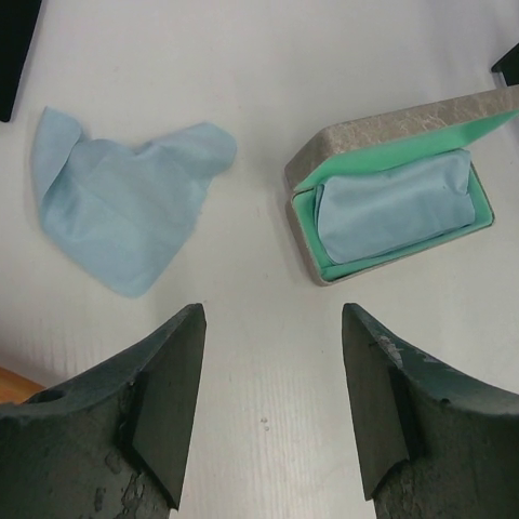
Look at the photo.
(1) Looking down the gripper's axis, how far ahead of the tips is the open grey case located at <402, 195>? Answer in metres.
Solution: Around 0.160 metres to go.
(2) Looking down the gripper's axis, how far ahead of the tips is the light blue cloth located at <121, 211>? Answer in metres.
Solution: Around 0.102 metres to go.
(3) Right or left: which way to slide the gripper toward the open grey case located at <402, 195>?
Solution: Easy: right.
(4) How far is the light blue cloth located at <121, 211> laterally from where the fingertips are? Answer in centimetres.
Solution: For the light blue cloth located at <121, 211>: 9.0 centimetres left.
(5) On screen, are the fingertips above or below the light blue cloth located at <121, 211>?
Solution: The fingertips appear below the light blue cloth located at <121, 211> in the photo.
